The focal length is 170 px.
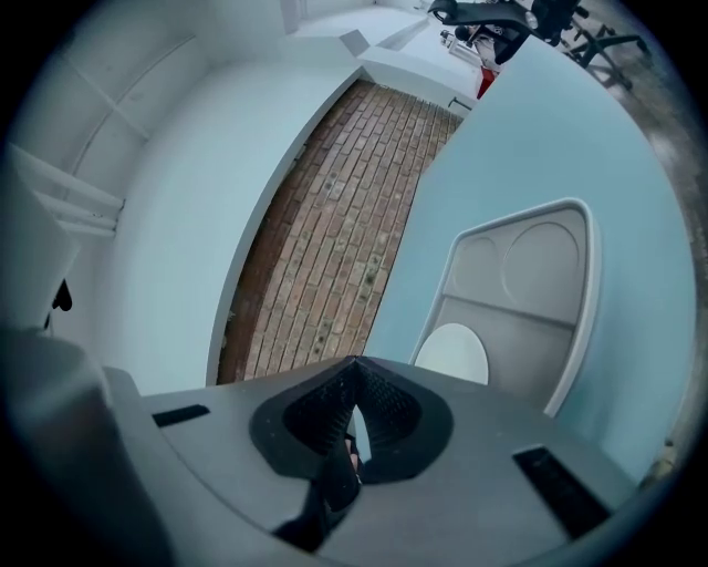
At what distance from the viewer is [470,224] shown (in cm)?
28.8

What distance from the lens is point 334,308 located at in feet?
2.595

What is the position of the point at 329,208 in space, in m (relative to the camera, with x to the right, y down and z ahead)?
(-0.138, -0.368, 0.809)

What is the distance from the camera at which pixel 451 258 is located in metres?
0.289

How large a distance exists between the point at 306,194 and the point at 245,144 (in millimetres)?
462

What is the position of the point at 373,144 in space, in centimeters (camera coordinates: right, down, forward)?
(10.5, -82.3, 84.2)

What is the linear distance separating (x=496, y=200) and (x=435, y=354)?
291 mm

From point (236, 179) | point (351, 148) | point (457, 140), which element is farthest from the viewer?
point (351, 148)

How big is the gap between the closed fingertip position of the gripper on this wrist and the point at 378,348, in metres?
0.528

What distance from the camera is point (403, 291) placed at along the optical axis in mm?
551

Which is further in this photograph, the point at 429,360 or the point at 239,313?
the point at 239,313

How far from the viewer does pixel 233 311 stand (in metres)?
0.753

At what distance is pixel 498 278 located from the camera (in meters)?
0.172

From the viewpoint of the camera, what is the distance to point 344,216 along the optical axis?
81.2 cm

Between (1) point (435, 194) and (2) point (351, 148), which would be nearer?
(1) point (435, 194)

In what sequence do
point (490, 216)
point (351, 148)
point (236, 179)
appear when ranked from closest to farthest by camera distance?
point (490, 216) → point (236, 179) → point (351, 148)

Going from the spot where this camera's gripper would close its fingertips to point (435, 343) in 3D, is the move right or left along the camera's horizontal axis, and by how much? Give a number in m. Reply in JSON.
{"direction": "right", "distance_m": 0.145}

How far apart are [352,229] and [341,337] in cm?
53.4

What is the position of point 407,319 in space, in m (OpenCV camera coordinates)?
(0.144, 0.108, 0.447)

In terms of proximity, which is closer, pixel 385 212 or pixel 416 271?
pixel 416 271

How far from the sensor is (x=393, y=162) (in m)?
0.844

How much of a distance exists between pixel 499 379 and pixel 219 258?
0.931 meters

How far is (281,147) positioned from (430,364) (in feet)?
3.388

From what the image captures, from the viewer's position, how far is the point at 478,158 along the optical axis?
30.0cm

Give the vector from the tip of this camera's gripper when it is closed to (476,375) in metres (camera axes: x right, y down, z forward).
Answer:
(0.151, 0.061, 0.051)

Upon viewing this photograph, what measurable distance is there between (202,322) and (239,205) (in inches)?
22.53

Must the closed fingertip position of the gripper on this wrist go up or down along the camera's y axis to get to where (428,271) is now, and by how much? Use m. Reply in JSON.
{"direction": "up", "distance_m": 0.076}
